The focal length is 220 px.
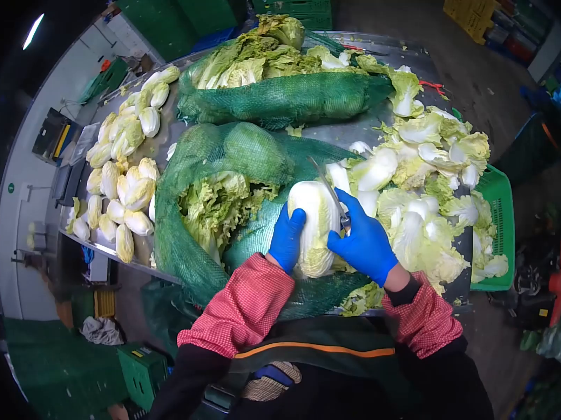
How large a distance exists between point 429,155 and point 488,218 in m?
0.551

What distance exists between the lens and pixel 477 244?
0.622m

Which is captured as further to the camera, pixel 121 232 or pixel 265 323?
pixel 121 232

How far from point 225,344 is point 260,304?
9.3cm

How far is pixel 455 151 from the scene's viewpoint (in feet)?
1.506

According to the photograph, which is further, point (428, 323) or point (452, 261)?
point (452, 261)

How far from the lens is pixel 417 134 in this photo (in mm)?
525

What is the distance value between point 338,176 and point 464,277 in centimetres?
46.3

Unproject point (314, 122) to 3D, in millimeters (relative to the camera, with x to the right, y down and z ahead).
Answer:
(99, -269, 611)

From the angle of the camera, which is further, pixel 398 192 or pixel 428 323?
pixel 398 192

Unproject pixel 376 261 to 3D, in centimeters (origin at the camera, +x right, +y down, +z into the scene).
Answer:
(13.4, 7.3, 27.4)

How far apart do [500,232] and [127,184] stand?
5.432 ft

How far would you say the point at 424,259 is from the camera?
0.386m

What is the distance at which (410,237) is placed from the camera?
395mm

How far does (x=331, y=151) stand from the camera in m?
0.572

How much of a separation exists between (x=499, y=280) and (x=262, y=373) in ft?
3.185

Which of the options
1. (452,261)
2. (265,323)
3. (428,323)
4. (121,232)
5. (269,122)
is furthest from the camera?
(121,232)

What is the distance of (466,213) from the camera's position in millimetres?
430

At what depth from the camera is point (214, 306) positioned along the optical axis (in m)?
0.336

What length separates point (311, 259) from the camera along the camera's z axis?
0.334 meters

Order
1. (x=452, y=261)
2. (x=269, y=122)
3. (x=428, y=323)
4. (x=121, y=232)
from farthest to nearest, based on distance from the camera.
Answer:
(x=121, y=232)
(x=269, y=122)
(x=452, y=261)
(x=428, y=323)

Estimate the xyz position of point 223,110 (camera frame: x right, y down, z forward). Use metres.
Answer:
(-0.173, -0.296, 0.573)

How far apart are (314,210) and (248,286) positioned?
163 millimetres
